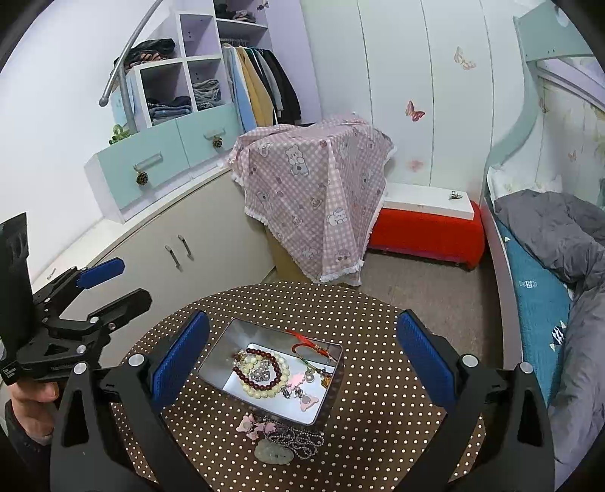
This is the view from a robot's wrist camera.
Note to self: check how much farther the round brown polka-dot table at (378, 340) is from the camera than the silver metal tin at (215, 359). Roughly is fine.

4cm

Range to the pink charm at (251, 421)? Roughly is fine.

22cm

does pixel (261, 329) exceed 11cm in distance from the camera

Yep

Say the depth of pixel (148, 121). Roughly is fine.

67cm

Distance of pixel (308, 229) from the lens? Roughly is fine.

104cm

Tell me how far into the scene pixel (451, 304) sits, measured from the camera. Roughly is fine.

104cm

